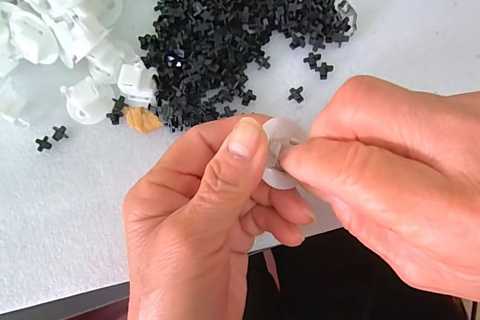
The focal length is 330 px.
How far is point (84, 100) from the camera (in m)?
0.21
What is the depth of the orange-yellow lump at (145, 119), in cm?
21.6
